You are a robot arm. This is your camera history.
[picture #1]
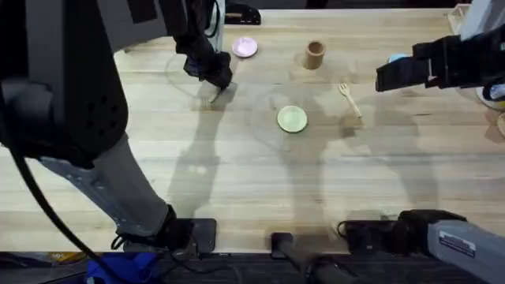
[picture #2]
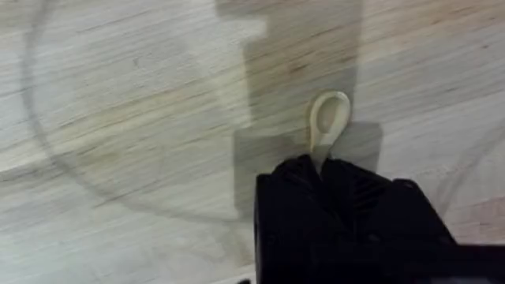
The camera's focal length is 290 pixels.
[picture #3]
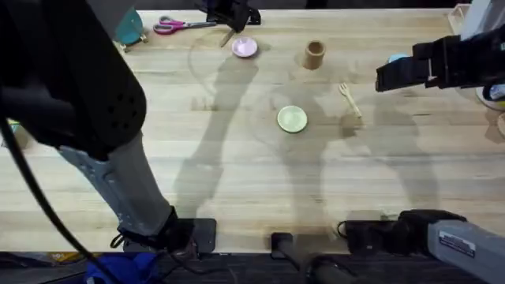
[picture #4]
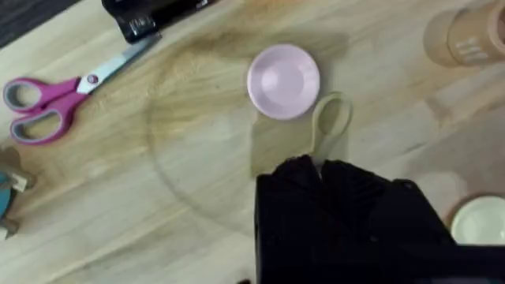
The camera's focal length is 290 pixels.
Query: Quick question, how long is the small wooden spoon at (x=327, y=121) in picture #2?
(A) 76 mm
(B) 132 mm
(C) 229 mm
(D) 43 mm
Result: (D) 43 mm
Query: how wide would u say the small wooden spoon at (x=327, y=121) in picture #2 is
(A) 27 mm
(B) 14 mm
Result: (A) 27 mm
